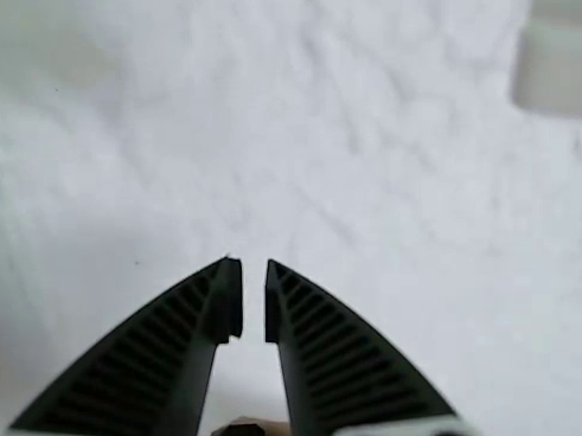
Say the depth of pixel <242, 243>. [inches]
around 7.7 in
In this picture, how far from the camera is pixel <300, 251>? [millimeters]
around 199 mm
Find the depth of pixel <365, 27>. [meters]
around 0.153 m
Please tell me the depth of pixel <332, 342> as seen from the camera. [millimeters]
around 102 mm
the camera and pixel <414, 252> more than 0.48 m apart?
no
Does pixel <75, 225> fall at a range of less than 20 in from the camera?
yes
